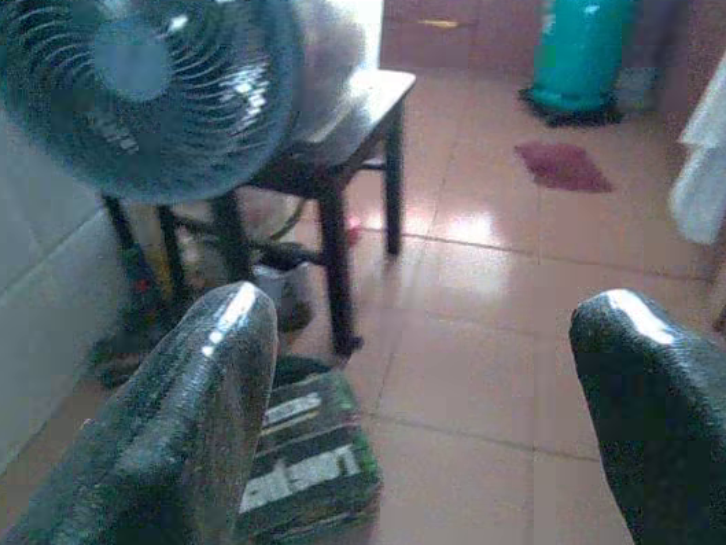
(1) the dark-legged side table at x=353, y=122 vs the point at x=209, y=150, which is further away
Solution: The dark-legged side table at x=353, y=122 is further.
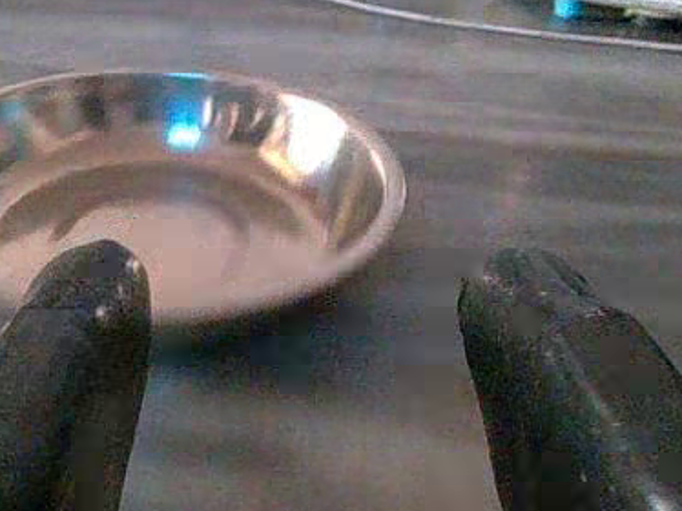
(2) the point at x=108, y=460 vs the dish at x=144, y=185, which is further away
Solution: The dish at x=144, y=185 is further.
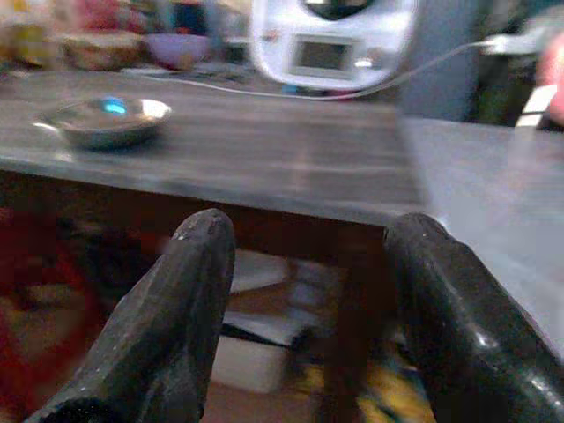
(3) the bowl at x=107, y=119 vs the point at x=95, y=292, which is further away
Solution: The point at x=95, y=292 is further.
